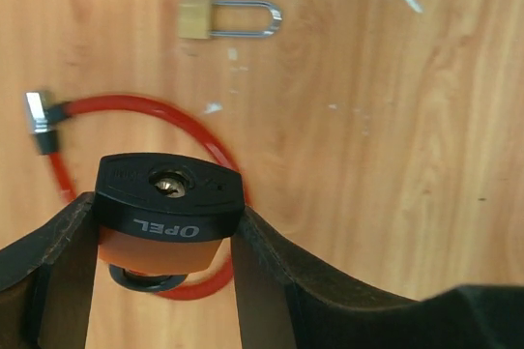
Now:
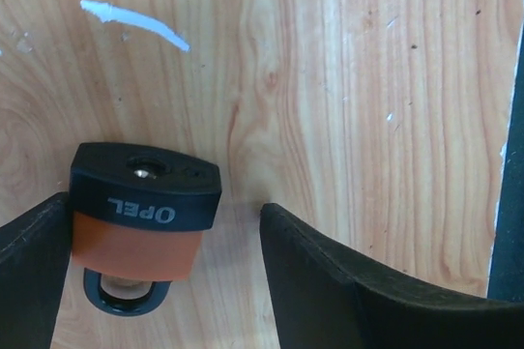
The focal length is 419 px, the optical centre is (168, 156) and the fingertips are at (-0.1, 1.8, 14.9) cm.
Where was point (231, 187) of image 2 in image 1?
[415, 101]
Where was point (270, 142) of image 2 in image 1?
[451, 79]
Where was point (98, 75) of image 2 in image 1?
[363, 16]
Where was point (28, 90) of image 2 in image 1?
[324, 16]
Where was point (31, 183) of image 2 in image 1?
[299, 68]
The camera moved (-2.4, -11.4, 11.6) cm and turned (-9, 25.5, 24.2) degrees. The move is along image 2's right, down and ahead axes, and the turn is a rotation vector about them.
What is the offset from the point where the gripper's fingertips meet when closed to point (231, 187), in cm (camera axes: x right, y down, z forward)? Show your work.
Match in image 1: (415, 101)
Lens distortion: small
With the camera's turn undone = (415, 101) rotated by (9, -25.5, -24.2) degrees = (163, -8)
Shift in y = -8 − 187 = -195 px
Pixels from centre = -8 − 156 = -164 px
Depth = (focal length × move down − pixels from centre × move ahead) / shift = (419 × (-11.4) − (-164) × 11.6) / (-195) = (-4776.6 − (-1902.4)) / (-195) = -2874.2 / (-195) = 14.7 cm
Right of the camera = (x − centre x) × depth / focal length = (231 − 168) × 14.7 / 419 = 2.2 cm
Down from the camera = (y − centre y) × depth / focal length = (187 − 156) × 14.7 / 419 = 1.1 cm
From the fingertips = (right, down, depth) − fingertips = (2.2, 1.1, 14.7) − (-0.1, 1.8, 14.9) = (2.3, -0.7, -0.2) cm
Between the fingers? maybe
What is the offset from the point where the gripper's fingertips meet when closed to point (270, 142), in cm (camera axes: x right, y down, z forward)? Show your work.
Match in image 1: (451, 79)
Lens distortion: small
With the camera's turn undone = (451, 79) rotated by (9, -25.5, -24.2) degrees = (182, -37)
Shift in y = -37 − 142 = -179 px
Pixels from centre = -37 − 156 = -193 px
Depth = (focal length × move down − pixels from centre × move ahead) / shift = (419 × (-11.4) − (-193) × 11.6) / (-179) = (-4776.6 − (-2238.8)) / (-179) = -2537.8 / (-179) = 14.2 cm
Right of the camera = (x − centre x) × depth / focal length = (270 − 168) × 14.2 / 419 = 3.5 cm
Down from the camera = (y − centre y) × depth / focal length = (142 − 156) × 14.2 / 419 = -0.5 cm
From the fingertips = (right, down, depth) − fingertips = (3.5, -0.5, 14.2) − (-0.1, 1.8, 14.9) = (3.6, -2.3, -0.7) cm
Between the fingers? no
